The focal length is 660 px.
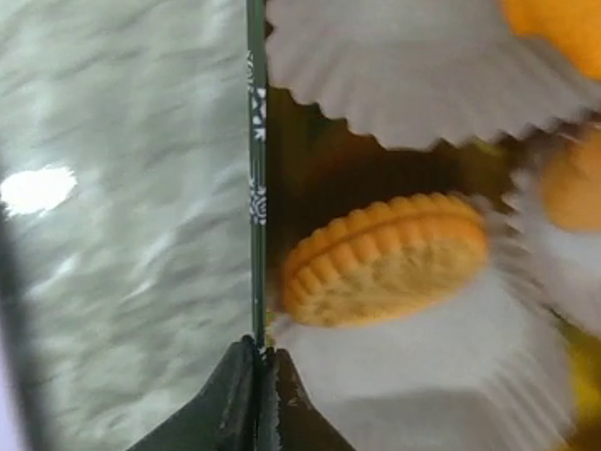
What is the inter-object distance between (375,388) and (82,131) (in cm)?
9.8

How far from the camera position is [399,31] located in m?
0.132

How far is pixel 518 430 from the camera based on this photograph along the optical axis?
16.7 cm

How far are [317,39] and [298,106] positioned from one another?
0.99 inches

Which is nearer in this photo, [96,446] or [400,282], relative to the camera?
[400,282]

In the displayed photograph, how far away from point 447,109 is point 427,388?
76 mm

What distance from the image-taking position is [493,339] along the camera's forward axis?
16.8 cm

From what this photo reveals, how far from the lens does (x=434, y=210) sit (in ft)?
0.474

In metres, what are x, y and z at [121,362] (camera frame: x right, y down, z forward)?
(-0.052, 0.040, 0.186)

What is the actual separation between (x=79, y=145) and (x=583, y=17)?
4.37 inches

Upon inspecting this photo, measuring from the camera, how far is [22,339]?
177mm

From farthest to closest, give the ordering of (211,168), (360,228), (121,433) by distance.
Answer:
(121,433), (211,168), (360,228)

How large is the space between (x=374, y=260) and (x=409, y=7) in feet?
0.169

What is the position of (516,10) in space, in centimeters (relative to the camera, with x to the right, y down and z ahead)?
(4.0, -3.9, 12.5)

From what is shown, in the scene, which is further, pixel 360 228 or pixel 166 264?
pixel 166 264

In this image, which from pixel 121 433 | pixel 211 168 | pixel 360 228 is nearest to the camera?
pixel 360 228

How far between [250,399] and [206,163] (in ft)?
0.242

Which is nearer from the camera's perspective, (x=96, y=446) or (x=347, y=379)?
(x=347, y=379)

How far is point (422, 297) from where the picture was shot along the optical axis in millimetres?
160

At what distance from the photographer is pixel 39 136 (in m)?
0.155

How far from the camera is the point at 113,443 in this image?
0.650 feet

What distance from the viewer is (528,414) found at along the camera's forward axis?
167 mm

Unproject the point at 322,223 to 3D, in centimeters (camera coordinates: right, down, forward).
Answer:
(0.5, 0.0, 16.4)
